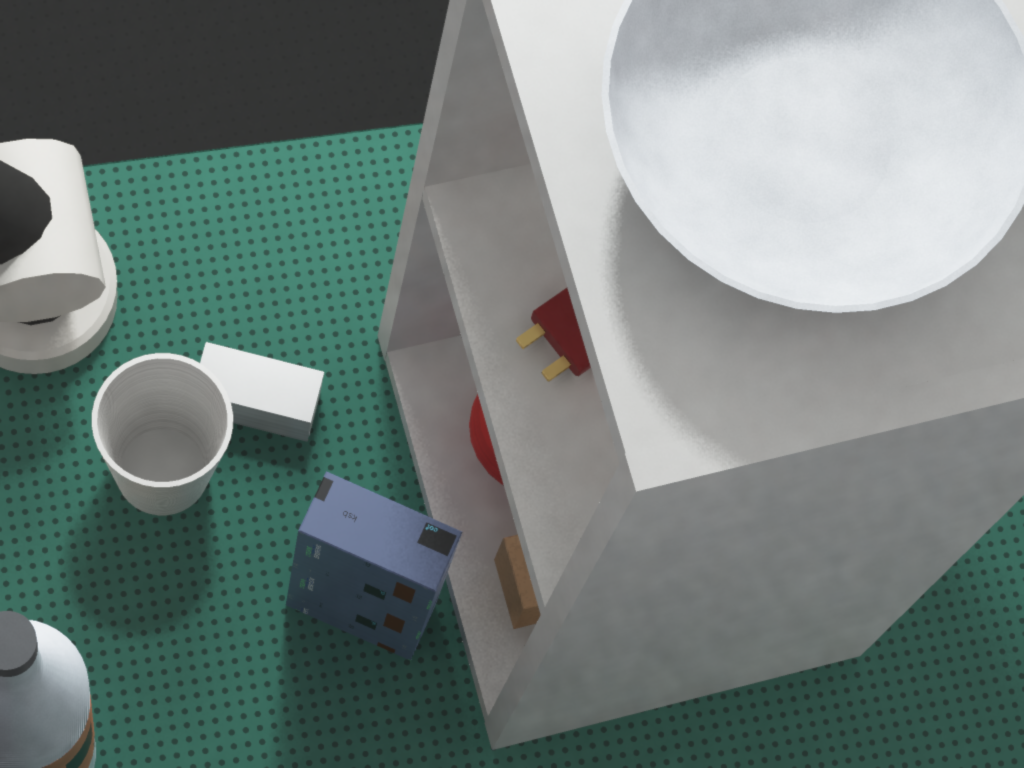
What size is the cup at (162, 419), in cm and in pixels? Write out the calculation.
Real span ≈ 9.1 cm
Edge pixels: (131, 360), (201, 494)
Span in the image = sqrt((201 - 131)^2 + (494 - 360)^2) = 151 px
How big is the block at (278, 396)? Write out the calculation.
Real span ≈ 5.9 cm
Edge pixels: (221, 383), (316, 406)
Span in the image = sqrt((316 - 221)^2 + (406 - 383)^2) = 98 px
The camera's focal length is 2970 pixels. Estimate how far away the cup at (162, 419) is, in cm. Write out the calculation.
Distance from the camera = focal length * real span / span in the image = 2970 * 9.1 / 151 = 179.0 cm
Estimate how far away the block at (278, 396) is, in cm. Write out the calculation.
Distance from the camera = focal length * real span / span in the image = 2970 * 5.9 / 98 = 178.8 cm
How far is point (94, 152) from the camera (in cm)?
253.8
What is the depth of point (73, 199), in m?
1.718
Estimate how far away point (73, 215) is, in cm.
171.3
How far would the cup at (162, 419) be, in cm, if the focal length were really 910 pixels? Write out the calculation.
Distance from the camera = focal length * real span / span in the image = 910 * 9.1 / 151 = 54.8 cm
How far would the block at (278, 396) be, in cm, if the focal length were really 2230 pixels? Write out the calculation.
Distance from the camera = focal length * real span / span in the image = 2230 * 5.9 / 98 = 134.3 cm
